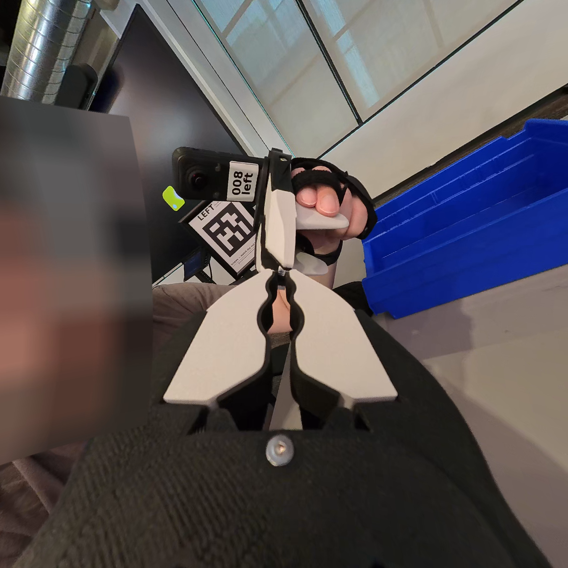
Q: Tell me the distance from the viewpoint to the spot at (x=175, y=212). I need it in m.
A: 1.589 meters
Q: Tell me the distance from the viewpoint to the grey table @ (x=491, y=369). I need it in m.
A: 0.249 meters
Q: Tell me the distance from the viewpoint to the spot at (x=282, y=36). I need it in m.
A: 2.127 meters
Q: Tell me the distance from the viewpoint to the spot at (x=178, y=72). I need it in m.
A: 1.154 meters
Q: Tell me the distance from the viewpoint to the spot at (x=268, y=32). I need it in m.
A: 2.126 meters
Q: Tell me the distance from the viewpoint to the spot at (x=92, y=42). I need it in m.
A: 2.308 meters
